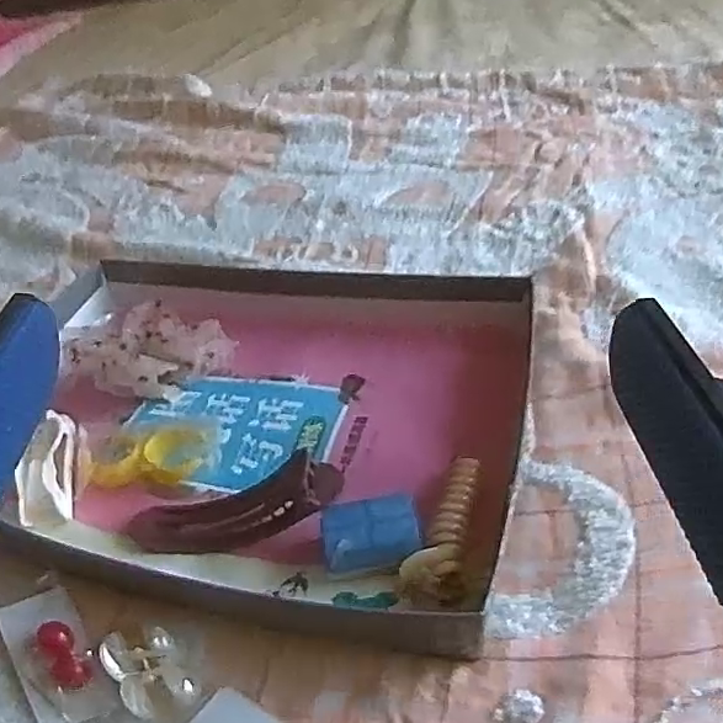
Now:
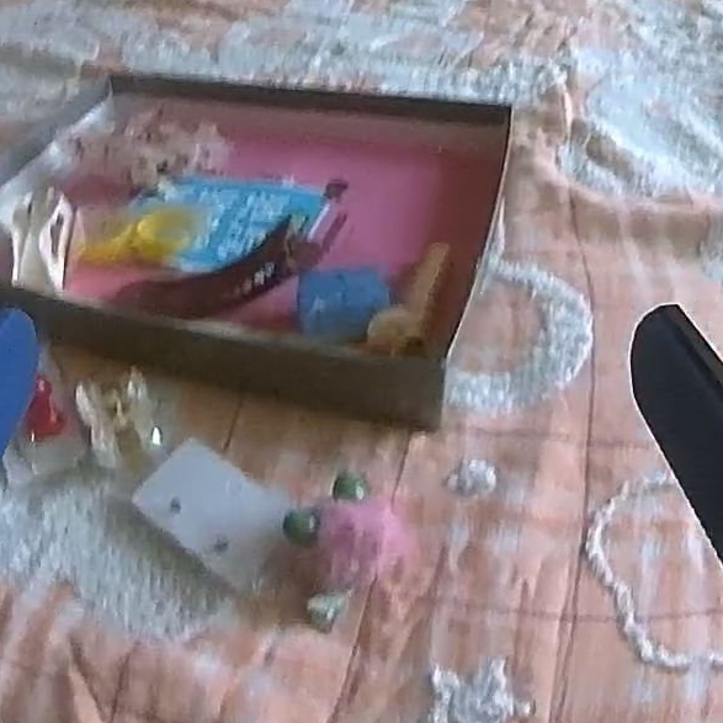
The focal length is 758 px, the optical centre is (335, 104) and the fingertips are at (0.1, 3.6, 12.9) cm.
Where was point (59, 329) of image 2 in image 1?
[74, 568]
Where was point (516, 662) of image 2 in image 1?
out of view
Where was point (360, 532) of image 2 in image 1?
out of view
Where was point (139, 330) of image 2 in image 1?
[158, 578]
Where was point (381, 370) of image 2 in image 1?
[417, 618]
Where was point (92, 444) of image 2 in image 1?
[123, 698]
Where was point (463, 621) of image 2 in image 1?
out of view
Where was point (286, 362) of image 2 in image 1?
[315, 614]
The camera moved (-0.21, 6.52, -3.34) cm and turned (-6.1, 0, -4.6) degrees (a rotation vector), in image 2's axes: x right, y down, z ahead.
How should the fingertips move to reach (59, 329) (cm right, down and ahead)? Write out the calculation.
Same point in image 1: (74, 568)
Lens distortion: too large to triangulate
Estimated depth ~ 34.5 cm
Right of the camera ~ -13.6 cm
Down from the camera ~ 11.1 cm
Offset = (right, down, depth) - fingertips = (-13.6, 11.1, 34.5) - (0.1, 3.6, 12.9) = (-13.7, 7.5, 21.6) cm
Between the fingers? no
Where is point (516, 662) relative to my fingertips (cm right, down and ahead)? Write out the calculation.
Same point in image 1: out of view, so can't triangulate
Estimated depth ~ 20.3 cm
Right of the camera ~ 6.3 cm
Down from the camera ~ 19.2 cm
Offset = (right, down, depth) - fingertips = (6.3, 19.2, 20.3) - (0.1, 3.6, 12.9) = (6.2, 15.6, 7.4) cm
Between the fingers? no
